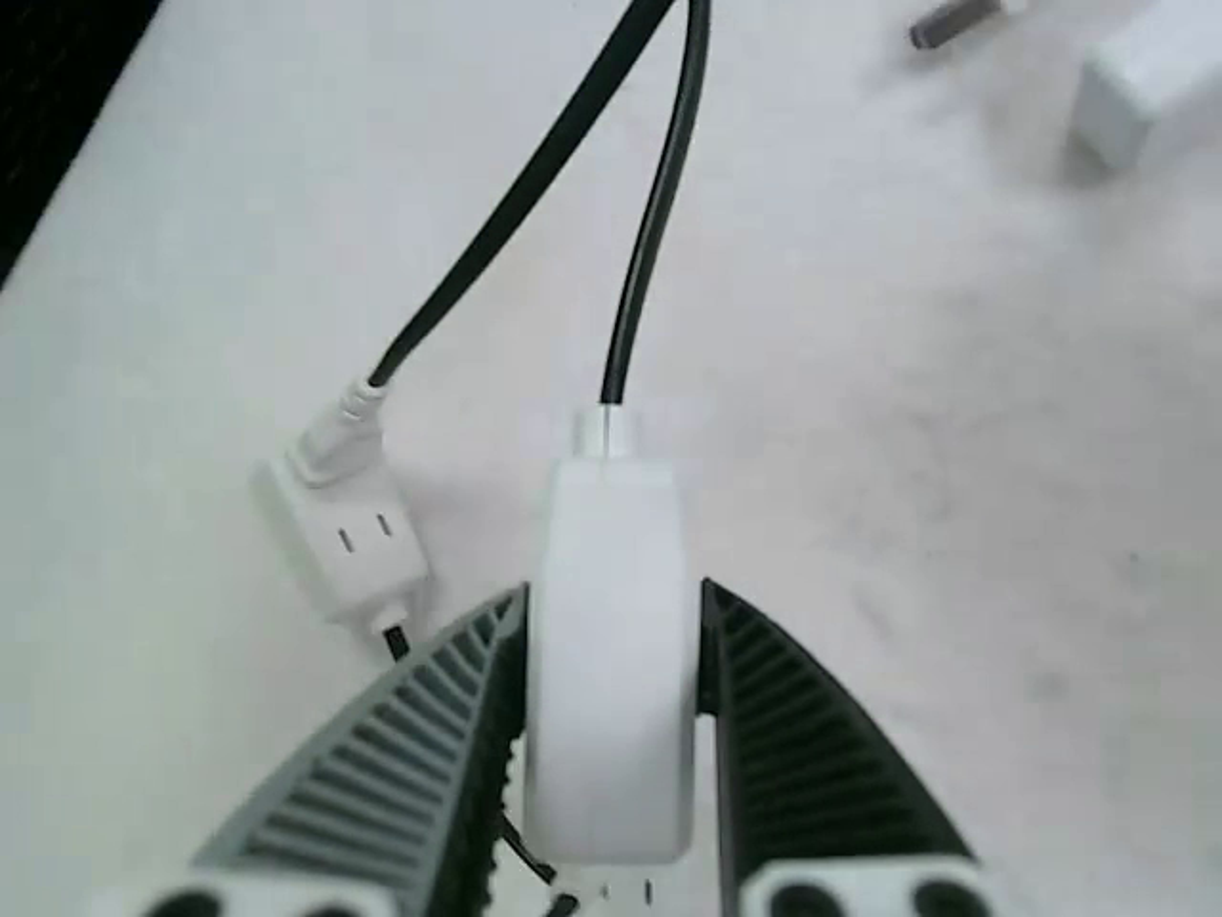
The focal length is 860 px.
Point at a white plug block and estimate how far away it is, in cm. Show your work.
Location: (613, 658)
Edges: (608, 863), (618, 406)
Size in the image = sqrt((618 - 608)^2 + (863 - 406)^2) = 457 px
Physical size: about 6.1 cm
Depth = focal length * physical size / size in the image = 860 * 6.1 / 457 = 11.5 cm
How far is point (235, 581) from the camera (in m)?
0.28
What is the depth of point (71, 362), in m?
0.29
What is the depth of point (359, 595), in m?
0.23
